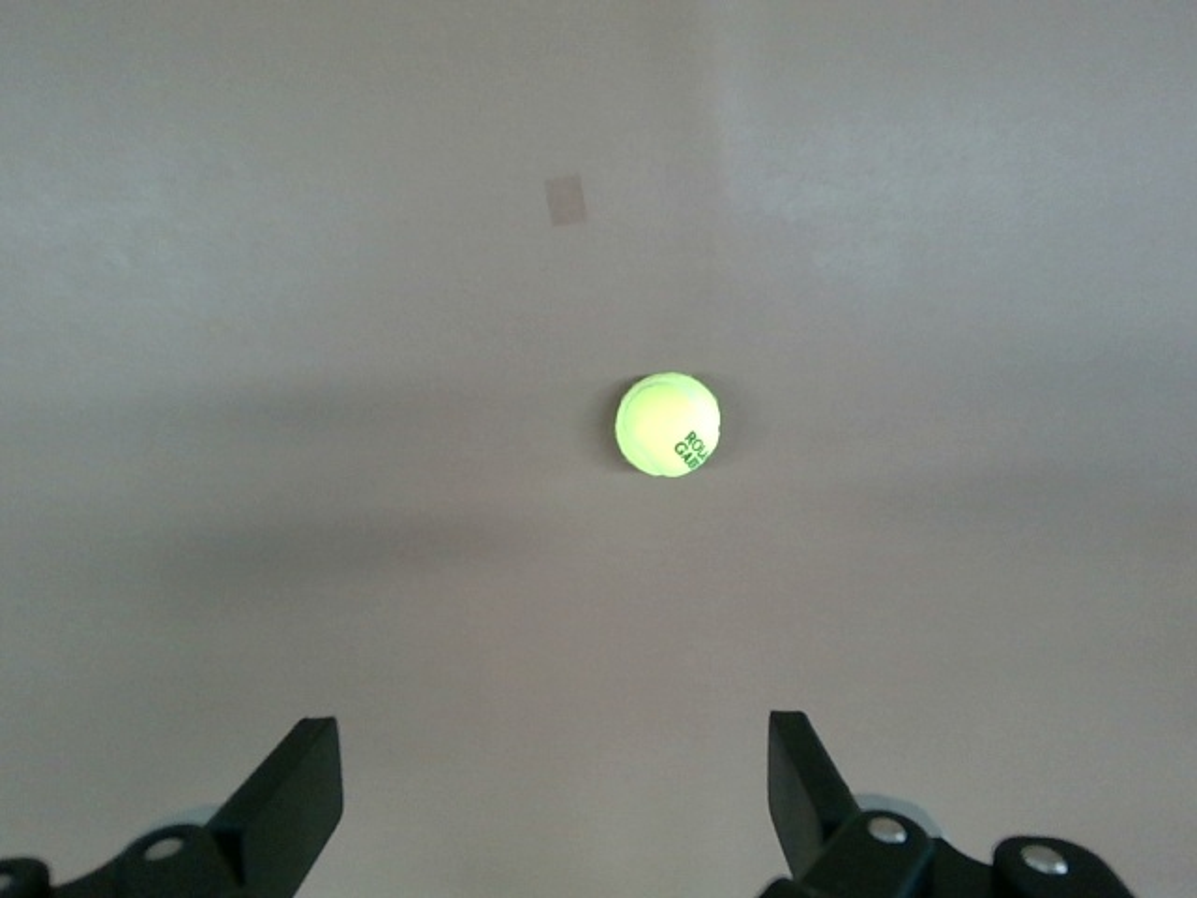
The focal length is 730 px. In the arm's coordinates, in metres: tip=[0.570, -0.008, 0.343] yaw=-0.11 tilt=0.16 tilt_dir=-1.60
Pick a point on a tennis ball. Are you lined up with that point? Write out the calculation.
Tennis ball: pixel (666, 421)
Where the gripper would land: (581, 423)
Offset right in the image ≈ 0.056 m
Offset up in the image ≈ 0.007 m
Image right, in the arm's axes = (cos(yaw), sin(yaw)) = (cos(-0.11), sin(-0.11)) = (0.994, -0.110)
Image up, in the arm's axes = (-sin(yaw), cos(yaw)) = (0.110, 0.994)
Move = offset right × image right + offset up × image up = 0.056 × (0.994, -0.110) + 0.007 × (0.110, 0.994) = (0.056, 0.001) m
New position = tip + move = (0.570, -0.008) + (0.056, 0.001) = (0.626, -0.007) m
Length of the move = √(0.056² + 0.001²) = 0.056 m
Lined up (within 0.02 m)? 0.056 ≥ 0.02, so no
